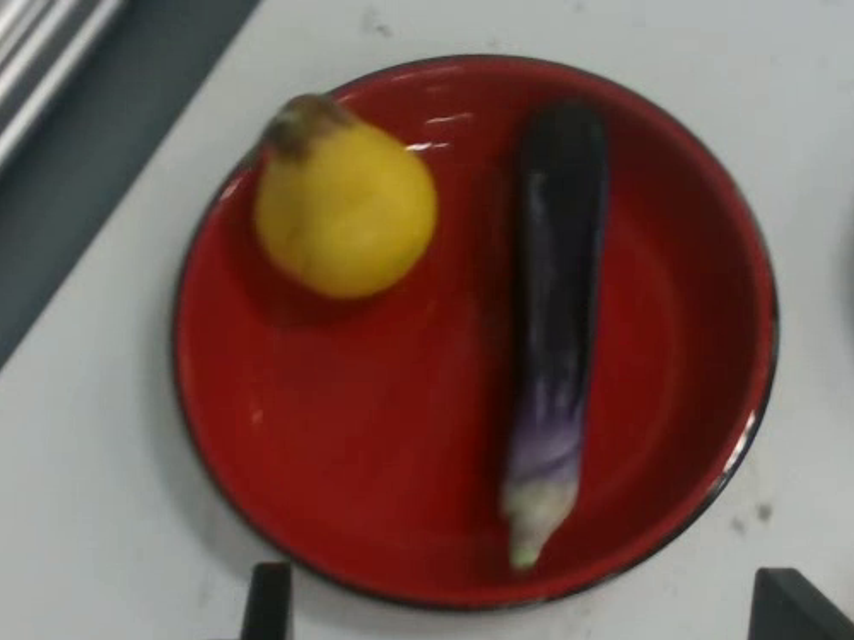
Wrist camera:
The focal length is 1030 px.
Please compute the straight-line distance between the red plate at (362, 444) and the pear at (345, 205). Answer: roughly 9.9 centimeters
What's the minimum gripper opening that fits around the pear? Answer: roughly 7.8 centimeters
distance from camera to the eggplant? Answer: roughly 40.6 centimeters
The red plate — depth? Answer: roughly 43.4 centimeters
